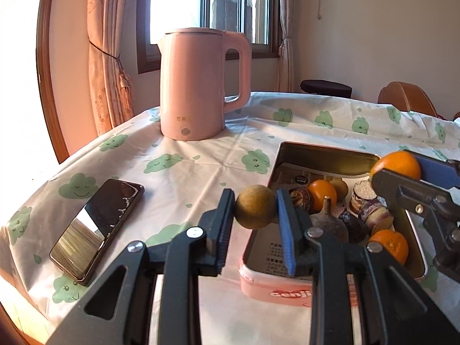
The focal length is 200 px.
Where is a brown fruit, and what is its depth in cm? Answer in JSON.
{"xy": [256, 210], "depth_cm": 10.4}
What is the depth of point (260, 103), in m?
0.463
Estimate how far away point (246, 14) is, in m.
1.654
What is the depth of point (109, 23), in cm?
55.2
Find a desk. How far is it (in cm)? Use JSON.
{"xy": [195, 163], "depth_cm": 30.2}
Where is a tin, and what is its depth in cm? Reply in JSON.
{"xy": [326, 154], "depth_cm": 27.1}
